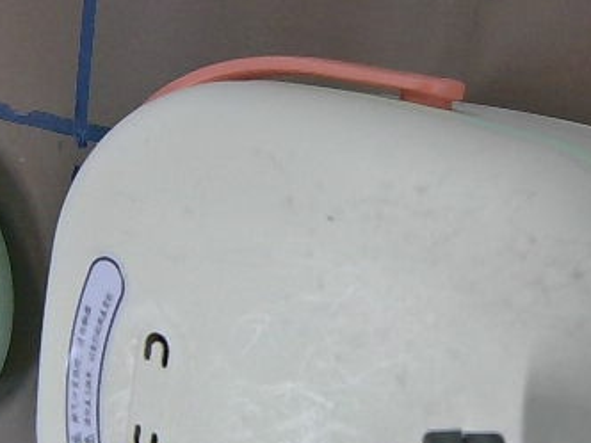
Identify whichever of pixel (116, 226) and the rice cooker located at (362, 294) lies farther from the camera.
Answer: pixel (116, 226)
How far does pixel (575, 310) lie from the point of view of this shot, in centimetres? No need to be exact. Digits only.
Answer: 16
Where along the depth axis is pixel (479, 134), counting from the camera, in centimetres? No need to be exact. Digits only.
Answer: 18
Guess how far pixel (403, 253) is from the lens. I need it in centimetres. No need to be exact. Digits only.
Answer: 18
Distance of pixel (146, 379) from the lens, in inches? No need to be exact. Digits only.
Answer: 9
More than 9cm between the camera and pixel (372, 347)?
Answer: Yes.
